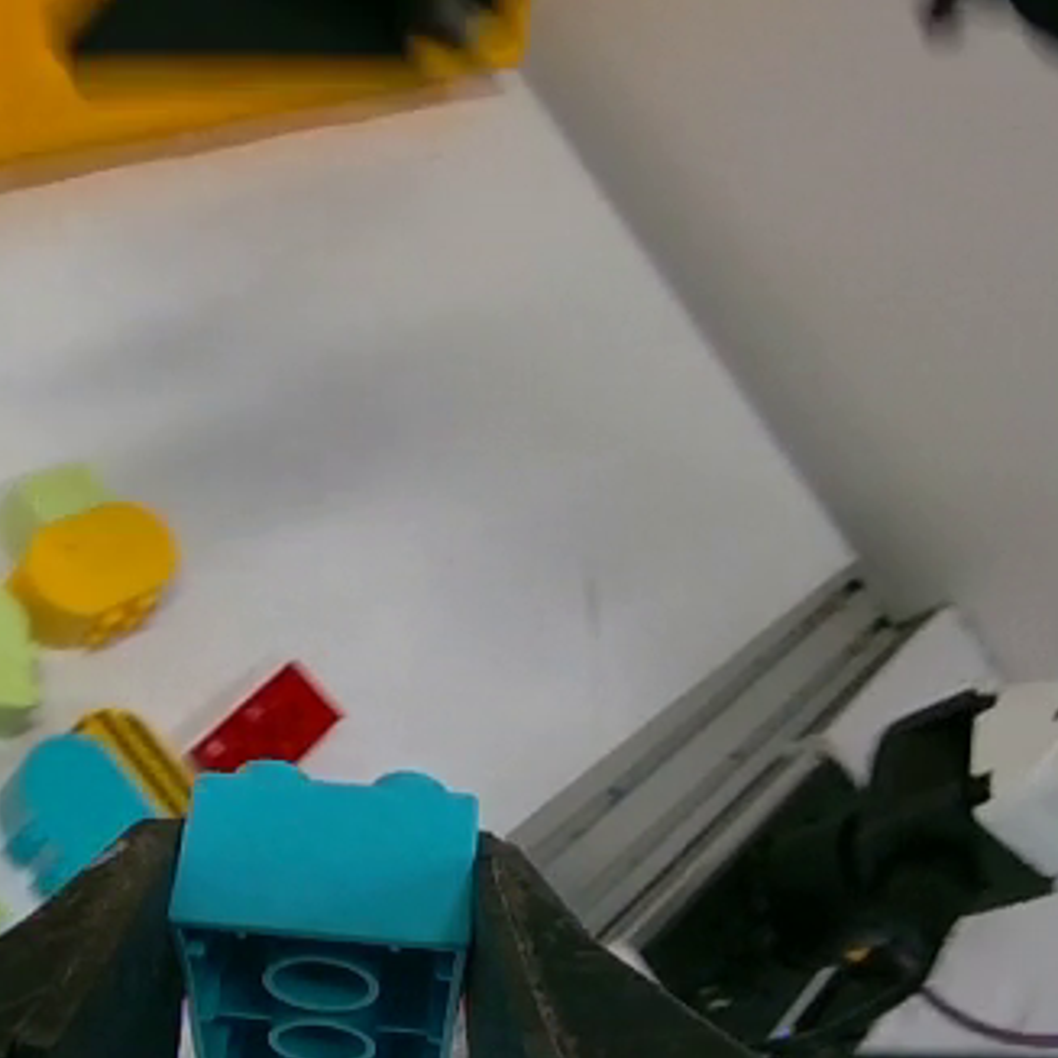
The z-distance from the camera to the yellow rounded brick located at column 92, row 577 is 46.6 cm.
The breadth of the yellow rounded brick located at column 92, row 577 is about 6.4 cm.
